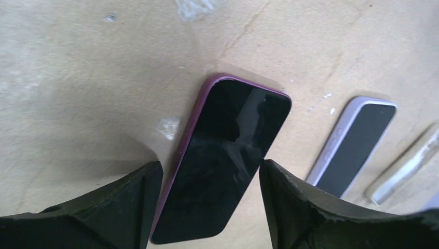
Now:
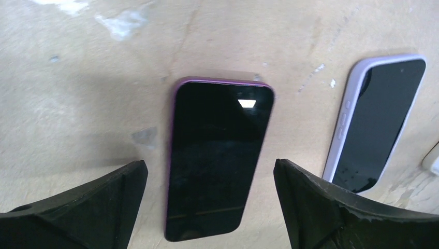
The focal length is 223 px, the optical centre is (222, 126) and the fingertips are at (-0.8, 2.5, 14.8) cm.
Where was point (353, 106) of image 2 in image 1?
[344, 133]
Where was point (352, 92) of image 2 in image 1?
[345, 122]
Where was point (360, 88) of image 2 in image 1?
[353, 120]
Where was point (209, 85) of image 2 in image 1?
[245, 85]
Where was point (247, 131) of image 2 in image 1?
[258, 138]
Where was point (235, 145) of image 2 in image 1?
[246, 150]
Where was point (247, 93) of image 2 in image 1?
[271, 101]
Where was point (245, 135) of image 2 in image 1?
[255, 142]
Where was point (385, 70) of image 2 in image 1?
[372, 109]
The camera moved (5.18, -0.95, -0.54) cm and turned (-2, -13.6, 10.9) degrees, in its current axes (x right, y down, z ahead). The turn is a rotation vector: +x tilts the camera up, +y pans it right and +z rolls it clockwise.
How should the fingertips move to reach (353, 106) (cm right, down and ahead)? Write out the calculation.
In image 1: (344, 133)
Lens distortion: small
Without the rotation = (344, 133) rotated by (2, 13.6, -10.9) degrees = (423, 93)
Disparity in x = 423 − 353 = 70 px
Pixels from centre = 423 − 222 = 201 px
Depth = (focal length × move right − pixels from centre × move ahead) ÷ disparity = (223 × 5.18 − 201 × (-0.54)) ÷ 70 = (1155.14 − (-108.54)) ÷ 70 = 1263.68 ÷ 70 = 18.1 cm
Right of the camera = (x − centre x) × depth ÷ focal length = (353 − 222) × 18.1 ÷ 223 = 10.6 cm
Down from the camera = (y − centre y) × depth ÷ focal length = (106 − 126) × 18.1 ÷ 223 = -1.6 cm
From the fingertips = (right, down, depth) − fingertips = (10.6, -1.6, 18.1) − (-0.8, 2.5, 14.8) = (11.4, -4.1, 3.3) cm
Is that point where the fingertips would close? no
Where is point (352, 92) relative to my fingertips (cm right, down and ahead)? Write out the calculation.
In image 1: (345, 122)
Lens distortion: small
Without the rotation = (345, 122) rotated by (2, 13.6, -10.9) degrees = (422, 79)
Disparity in x = 422 − 352 = 70 px
Pixels from centre = 422 − 222 = 200 px
Depth = (focal length × move right − pixels from centre × move ahead) ÷ disparity = (223 × 5.18 − 200 × (-0.54)) ÷ 70 = (1155.14 − (-108)) ÷ 70 = 1263.14 ÷ 70 = 18.0 cm
Right of the camera = (x − centre x) × depth ÷ focal length = (352 − 222) × 18.0 ÷ 223 = 10.5 cm
Down from the camera = (y − centre y) × depth ÷ focal length = (92 − 126) × 18.0 ÷ 223 = -2.7 cm
From the fingertips = (right, down, depth) − fingertips = (10.5, -2.7, 18.0) − (-0.8, 2.5, 14.8) = (11.3, -5.2, 3.2) cm
Is that point where the fingertips would close? no
